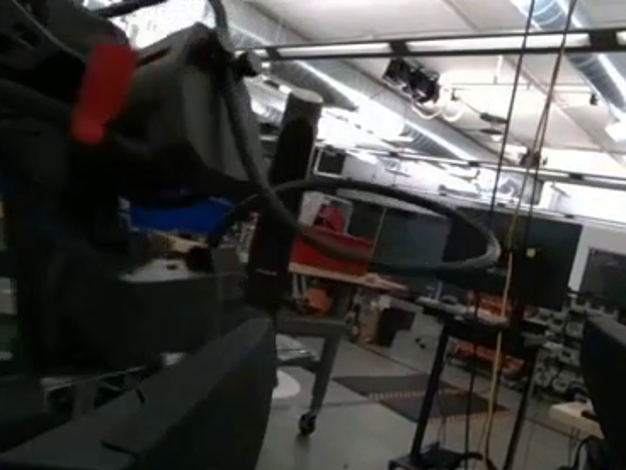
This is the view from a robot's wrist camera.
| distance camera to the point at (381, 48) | 11.0 feet |
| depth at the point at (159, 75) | 0.8 feet |
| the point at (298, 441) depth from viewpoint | 10.1 feet |
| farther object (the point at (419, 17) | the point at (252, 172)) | The point at (419, 17) |
